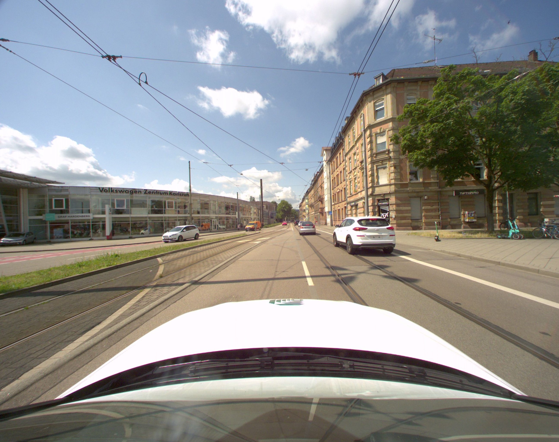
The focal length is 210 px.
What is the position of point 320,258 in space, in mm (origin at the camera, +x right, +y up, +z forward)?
(1480, -1519, 8418)

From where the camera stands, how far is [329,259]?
8079 millimetres

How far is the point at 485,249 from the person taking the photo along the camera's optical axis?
8433mm

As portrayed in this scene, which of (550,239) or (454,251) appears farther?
(550,239)

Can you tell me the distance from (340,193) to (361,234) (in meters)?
31.4

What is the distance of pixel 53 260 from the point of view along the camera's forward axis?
10.7m

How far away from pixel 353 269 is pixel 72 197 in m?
39.0

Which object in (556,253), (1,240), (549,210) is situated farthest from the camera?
(1,240)

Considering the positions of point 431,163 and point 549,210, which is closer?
point 431,163

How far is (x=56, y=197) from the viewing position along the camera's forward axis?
2844 cm

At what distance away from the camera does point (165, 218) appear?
35.2 metres

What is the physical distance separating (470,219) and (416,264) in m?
20.6

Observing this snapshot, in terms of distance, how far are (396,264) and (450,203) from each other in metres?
20.5

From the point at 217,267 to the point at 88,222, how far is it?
3750 cm

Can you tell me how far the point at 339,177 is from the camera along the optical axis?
3811 cm

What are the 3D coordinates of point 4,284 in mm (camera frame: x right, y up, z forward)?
(-7411, -1693, 5564)

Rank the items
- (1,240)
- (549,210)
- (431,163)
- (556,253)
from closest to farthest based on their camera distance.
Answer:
1. (556,253)
2. (431,163)
3. (549,210)
4. (1,240)

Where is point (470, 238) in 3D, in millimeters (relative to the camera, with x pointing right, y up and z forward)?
(11707, -1131, 13070)

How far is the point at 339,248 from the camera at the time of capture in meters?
10.9

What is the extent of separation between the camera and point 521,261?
20.3 ft

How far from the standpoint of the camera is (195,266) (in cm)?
742

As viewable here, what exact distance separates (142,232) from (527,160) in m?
42.3
